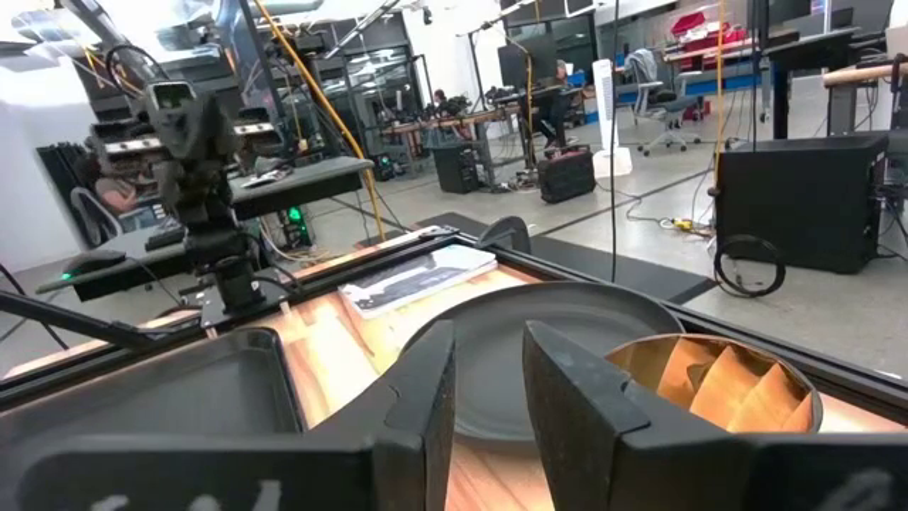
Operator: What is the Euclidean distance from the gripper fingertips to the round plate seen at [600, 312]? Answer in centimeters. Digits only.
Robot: 41.9
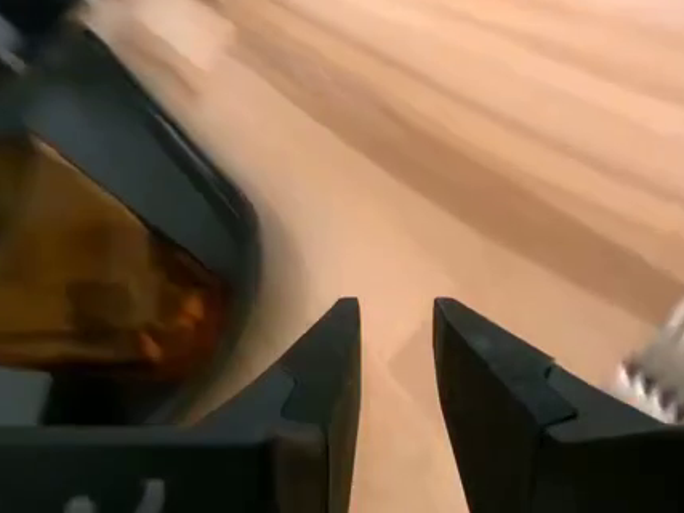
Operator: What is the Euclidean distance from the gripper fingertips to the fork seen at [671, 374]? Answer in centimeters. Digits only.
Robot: 10.8
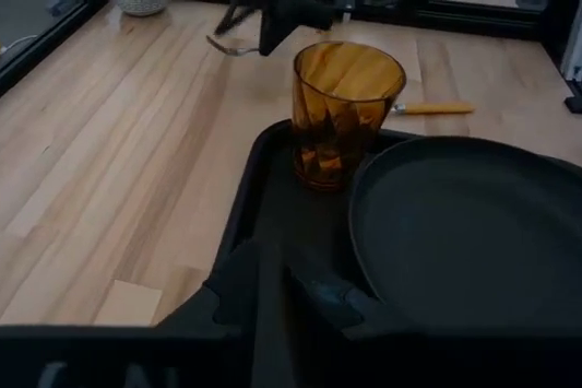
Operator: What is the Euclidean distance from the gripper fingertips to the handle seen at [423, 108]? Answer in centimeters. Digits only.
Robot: 40.6
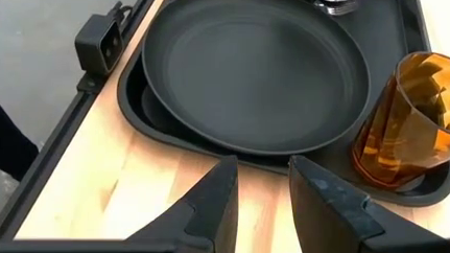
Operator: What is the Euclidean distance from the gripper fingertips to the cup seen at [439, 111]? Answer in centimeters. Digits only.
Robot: 25.7
